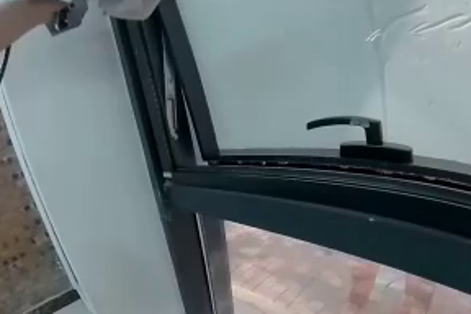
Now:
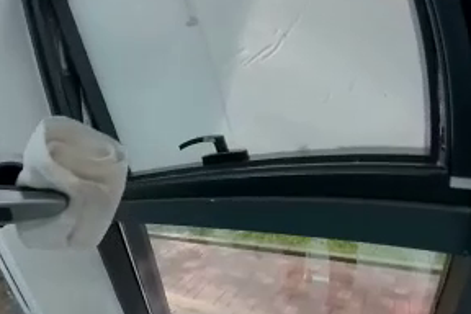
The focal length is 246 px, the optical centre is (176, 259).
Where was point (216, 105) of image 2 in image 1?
[372, 79]
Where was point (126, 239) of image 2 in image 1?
[202, 233]
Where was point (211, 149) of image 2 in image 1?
[359, 137]
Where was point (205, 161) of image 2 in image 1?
[343, 151]
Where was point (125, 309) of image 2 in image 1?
[188, 310]
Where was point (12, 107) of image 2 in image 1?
[73, 55]
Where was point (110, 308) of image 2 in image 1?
[173, 307]
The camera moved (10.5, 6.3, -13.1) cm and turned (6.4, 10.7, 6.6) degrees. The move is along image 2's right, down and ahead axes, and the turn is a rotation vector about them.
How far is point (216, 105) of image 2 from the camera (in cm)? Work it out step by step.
Same point in image 1: (372, 79)
Lens distortion: too large to triangulate
Depth by eye: about 44.3 cm
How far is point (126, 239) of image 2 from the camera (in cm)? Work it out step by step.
Same point in image 1: (202, 233)
Lens distortion: small
Corrected for the turn = (202, 233) rotated by (-6.4, -10.7, -6.6) degrees = (154, 260)
Shift in x = 154 - 126 = 28 px
Pixels from centre = 154 - 176 = -22 px
Depth = (focal length * move right - pixels from centre * move ahead) / shift = (246 * 10.5 - (-22) * (-13.1)) / 28 = (2583 - 288.2) / 28 = 2294.8 / 28 = 82.0 cm
